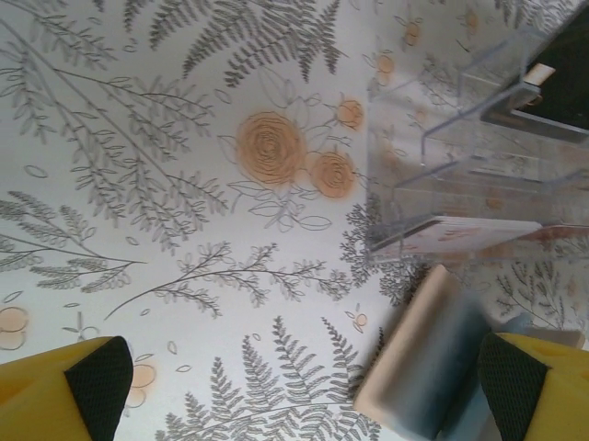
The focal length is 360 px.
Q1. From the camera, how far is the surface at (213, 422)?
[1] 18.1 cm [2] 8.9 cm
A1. [1] 18.1 cm

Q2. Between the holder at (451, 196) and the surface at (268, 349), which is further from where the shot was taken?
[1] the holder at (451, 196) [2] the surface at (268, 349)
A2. [1] the holder at (451, 196)

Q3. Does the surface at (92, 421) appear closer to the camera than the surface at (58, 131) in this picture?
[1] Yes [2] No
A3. [1] Yes

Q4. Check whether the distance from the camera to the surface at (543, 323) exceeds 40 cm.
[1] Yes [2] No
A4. [2] No

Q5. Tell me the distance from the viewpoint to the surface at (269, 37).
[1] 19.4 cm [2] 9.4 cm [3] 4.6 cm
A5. [1] 19.4 cm

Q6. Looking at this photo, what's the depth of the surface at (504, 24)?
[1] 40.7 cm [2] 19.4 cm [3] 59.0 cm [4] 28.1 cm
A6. [4] 28.1 cm

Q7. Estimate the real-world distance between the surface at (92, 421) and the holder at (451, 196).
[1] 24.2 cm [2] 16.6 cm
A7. [1] 24.2 cm

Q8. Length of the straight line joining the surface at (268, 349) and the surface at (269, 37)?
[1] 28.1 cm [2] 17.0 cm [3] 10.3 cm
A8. [2] 17.0 cm

